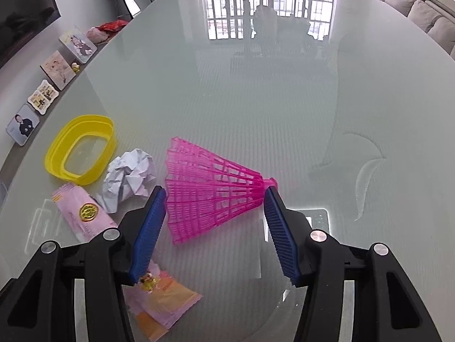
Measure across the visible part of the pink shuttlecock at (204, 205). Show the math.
True size ≈ 5.8 cm
Edge pixels: (191, 238), (225, 159)
Size in pixels = sqrt((225 - 191)^2 + (238 - 159)^2) = 86 px
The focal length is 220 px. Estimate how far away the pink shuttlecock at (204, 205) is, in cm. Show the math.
Distance from the camera = focal length * true size / size in pixels = 220 * 5.8 / 86 = 14.8 cm
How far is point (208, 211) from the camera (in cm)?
13.9
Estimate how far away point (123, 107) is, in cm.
23.4
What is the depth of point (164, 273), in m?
0.111
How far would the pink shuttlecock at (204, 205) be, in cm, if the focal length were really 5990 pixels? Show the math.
Distance from the camera = focal length * true size / size in pixels = 5990 * 5.8 / 86 = 404.0 cm
